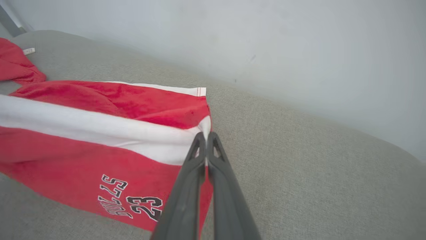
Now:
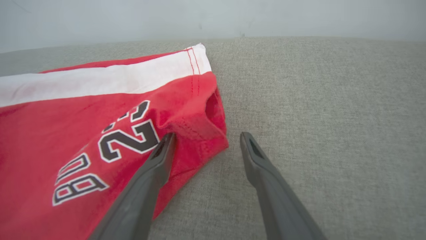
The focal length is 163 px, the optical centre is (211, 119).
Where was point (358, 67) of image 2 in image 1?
[277, 124]
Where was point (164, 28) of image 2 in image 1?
[184, 56]
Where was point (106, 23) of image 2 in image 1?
[144, 37]
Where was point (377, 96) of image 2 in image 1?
[277, 140]
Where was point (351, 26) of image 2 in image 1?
[300, 97]
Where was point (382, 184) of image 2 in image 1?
[258, 173]
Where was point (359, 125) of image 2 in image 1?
[261, 149]
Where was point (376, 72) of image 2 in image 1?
[283, 129]
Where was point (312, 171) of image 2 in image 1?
[233, 160]
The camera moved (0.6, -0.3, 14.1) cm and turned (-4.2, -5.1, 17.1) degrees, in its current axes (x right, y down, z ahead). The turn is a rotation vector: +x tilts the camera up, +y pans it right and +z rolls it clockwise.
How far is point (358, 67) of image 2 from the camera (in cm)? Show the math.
Same point in image 1: (277, 124)
Lens distortion: too large to triangulate
Estimated depth: about 14.2 cm
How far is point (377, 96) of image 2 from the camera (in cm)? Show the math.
Same point in image 1: (277, 140)
Lens distortion: too large to triangulate
Estimated depth: about 12.2 cm
